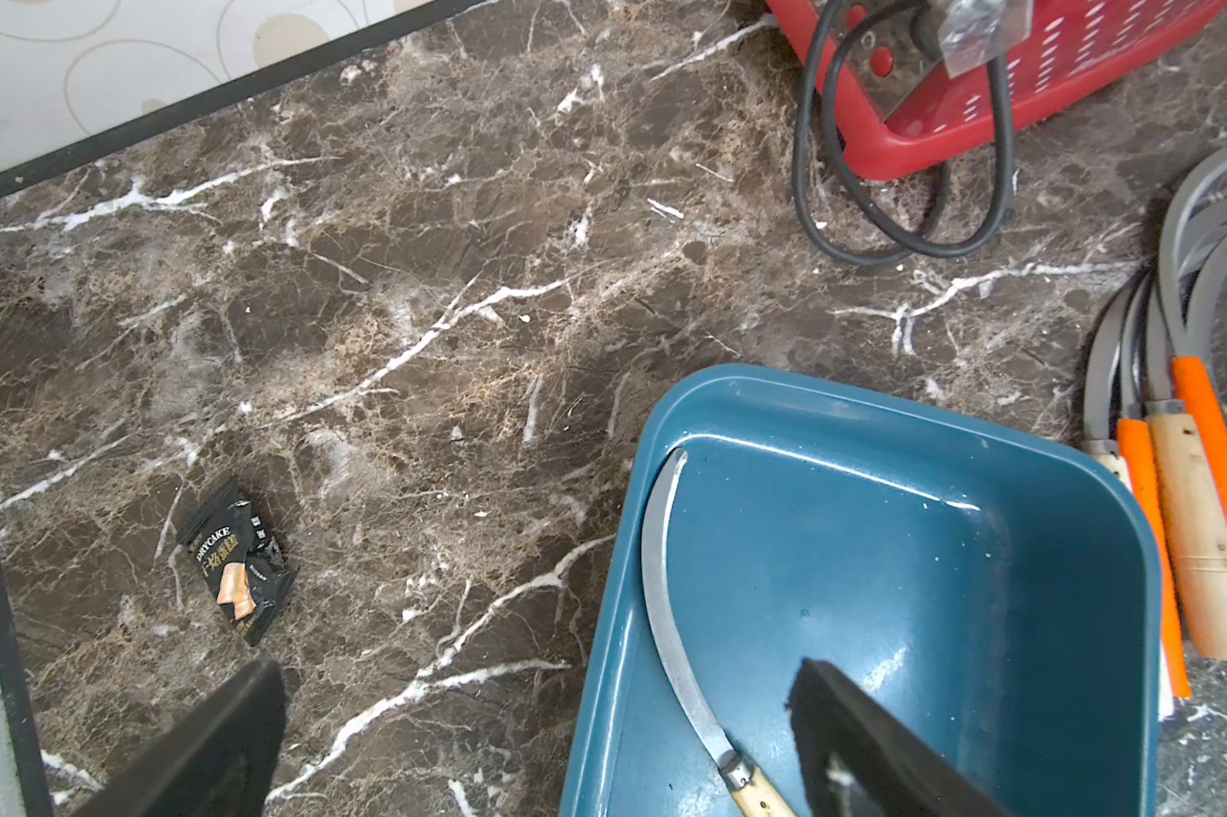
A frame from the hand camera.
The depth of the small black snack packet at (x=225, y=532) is 0.298m.
